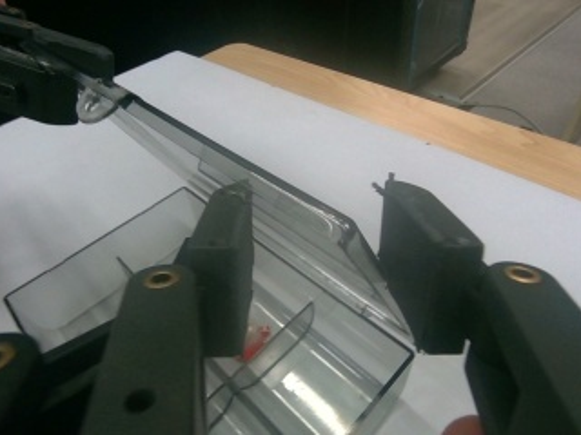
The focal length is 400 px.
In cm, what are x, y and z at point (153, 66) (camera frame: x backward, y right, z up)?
(-53.1, -18.5, 20.5)

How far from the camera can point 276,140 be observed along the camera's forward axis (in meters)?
0.379

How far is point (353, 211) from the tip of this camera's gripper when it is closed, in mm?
193

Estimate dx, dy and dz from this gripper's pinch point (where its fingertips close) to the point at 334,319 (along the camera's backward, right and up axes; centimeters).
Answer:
(-9.7, 1.5, -4.8)

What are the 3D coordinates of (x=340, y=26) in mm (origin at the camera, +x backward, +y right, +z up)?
(-1409, 179, 687)

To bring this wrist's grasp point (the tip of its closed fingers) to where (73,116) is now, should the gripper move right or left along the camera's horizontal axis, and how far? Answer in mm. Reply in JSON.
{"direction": "left", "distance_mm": 104}

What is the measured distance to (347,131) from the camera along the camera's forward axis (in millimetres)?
379

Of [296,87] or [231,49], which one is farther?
[231,49]

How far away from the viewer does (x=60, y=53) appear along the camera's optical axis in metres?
0.187

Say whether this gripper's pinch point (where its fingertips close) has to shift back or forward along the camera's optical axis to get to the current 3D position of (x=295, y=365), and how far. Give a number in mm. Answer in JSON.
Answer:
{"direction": "forward", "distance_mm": 106}

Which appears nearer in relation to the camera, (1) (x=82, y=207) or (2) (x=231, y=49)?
(1) (x=82, y=207)

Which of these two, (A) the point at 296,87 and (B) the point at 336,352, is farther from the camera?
(A) the point at 296,87

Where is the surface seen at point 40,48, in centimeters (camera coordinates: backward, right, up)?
(-18.5, -11.8, 8.1)

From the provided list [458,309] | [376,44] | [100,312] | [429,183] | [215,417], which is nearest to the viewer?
[458,309]

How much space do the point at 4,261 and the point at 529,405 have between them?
351 millimetres

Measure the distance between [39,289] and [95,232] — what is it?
3.68 inches

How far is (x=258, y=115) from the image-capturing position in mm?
415

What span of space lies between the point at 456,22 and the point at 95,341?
2.036 meters

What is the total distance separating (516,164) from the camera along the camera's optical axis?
1.163ft

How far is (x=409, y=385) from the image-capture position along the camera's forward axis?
206 millimetres

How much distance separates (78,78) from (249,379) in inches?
6.60

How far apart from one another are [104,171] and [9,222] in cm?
8.7

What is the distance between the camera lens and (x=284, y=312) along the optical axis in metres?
0.242

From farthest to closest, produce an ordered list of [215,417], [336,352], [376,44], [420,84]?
1. [420,84]
2. [376,44]
3. [336,352]
4. [215,417]

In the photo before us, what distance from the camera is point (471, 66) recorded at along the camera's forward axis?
190.4cm

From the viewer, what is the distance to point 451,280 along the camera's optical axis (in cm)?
7.3
